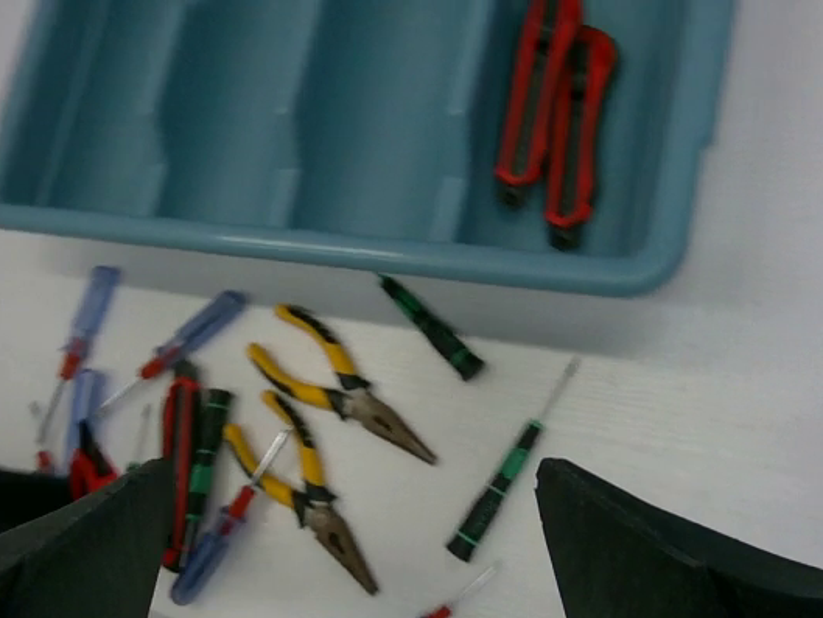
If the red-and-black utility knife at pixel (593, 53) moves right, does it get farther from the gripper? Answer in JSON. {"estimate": true}
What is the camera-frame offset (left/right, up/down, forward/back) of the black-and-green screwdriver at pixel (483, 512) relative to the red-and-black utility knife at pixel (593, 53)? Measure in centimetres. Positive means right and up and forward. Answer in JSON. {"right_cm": -7.4, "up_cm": -29.1, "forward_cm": -1.3}
